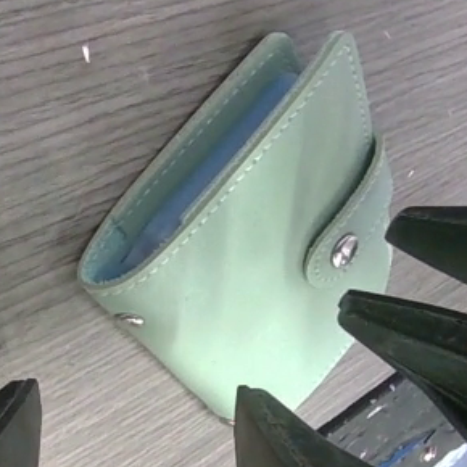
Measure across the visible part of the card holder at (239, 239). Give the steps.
True size: about 7.7 cm
Edge pixels: (160, 358), (370, 120)
Size in pixels = sqrt((370 - 160)^2 + (358 - 120)^2) = 317 px
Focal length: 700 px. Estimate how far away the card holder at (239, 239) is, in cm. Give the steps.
Distance from the camera = focal length * true size / size in pixels = 700 * 7.7 / 317 = 17.0 cm
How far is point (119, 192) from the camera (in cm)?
15.3
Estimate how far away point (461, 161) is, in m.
0.25
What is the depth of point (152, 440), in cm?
20.9
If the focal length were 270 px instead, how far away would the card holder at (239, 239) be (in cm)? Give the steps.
Distance from the camera = focal length * true size / size in pixels = 270 * 7.7 / 317 = 6.6 cm
